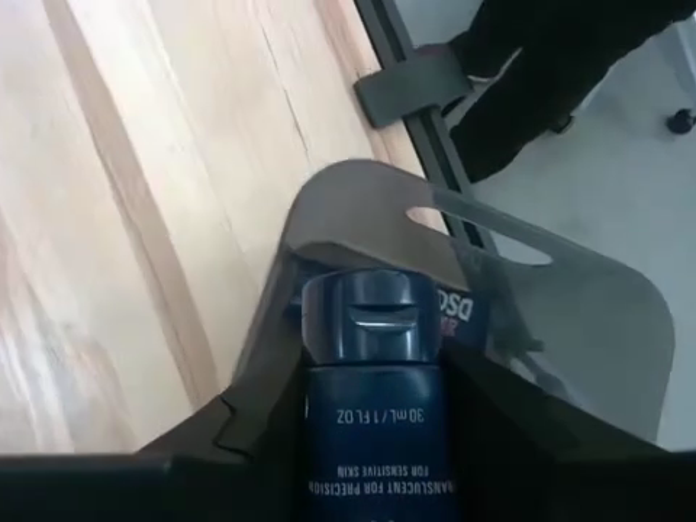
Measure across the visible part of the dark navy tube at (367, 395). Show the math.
Physical span ≈ 2.5 cm
Opposite edges: (308, 395), (442, 395)
Span in pixels = 442 − 308 = 134 px
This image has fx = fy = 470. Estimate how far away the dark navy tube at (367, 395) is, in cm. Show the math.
Depth = focal length × physical span ÷ span in pixels = 470 × 2.5 ÷ 134 = 8.8 cm
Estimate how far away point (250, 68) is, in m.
0.233
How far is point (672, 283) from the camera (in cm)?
114.0
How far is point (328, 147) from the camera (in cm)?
23.8
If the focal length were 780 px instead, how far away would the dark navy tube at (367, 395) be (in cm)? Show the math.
Depth = focal length × physical span ÷ span in pixels = 780 × 2.5 ÷ 134 = 14.6 cm
